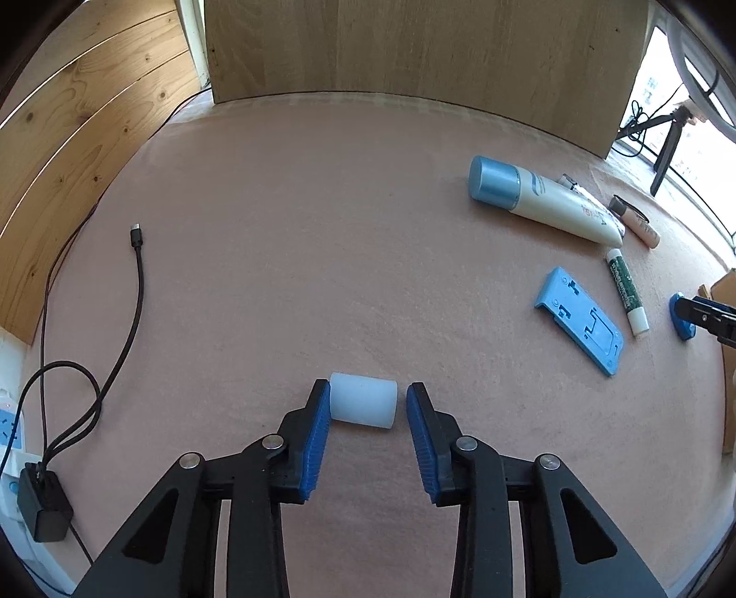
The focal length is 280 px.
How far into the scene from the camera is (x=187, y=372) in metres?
0.14

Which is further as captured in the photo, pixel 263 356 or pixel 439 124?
pixel 439 124

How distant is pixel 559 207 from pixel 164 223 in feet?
1.01

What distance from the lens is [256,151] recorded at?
21.5 centimetres

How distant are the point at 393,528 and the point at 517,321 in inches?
5.24

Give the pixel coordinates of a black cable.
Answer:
[140,294]

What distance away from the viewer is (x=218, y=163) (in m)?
0.21

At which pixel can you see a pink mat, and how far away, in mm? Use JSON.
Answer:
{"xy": [322, 230], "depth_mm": 175}

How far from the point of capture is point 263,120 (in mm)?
243

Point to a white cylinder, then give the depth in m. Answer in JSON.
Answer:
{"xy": [364, 405], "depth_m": 0.122}

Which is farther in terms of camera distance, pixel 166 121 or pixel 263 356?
pixel 166 121

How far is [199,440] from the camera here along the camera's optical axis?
12.0 centimetres

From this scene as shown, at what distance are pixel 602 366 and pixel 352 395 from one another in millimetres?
161

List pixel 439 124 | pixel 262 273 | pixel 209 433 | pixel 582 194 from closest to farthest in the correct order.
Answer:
pixel 209 433 < pixel 262 273 < pixel 582 194 < pixel 439 124

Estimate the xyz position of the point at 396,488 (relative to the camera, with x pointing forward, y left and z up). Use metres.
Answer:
(0.117, -0.013, -0.083)

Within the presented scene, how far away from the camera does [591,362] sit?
14.3 cm

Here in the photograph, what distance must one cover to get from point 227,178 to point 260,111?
0.14 m

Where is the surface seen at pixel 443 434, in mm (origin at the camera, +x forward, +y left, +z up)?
(84, -24, -39)

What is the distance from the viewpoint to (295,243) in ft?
0.56

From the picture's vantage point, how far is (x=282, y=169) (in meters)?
0.20
